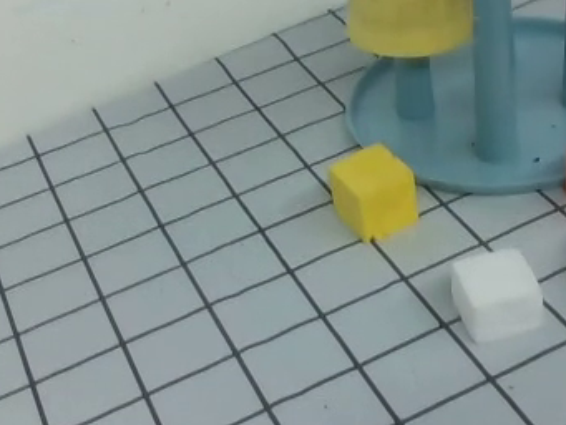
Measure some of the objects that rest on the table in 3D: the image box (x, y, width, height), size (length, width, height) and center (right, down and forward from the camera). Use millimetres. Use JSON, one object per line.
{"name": "white cube", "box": [451, 249, 93, 95], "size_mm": [39, 30, 30], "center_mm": [102, 42, 484]}

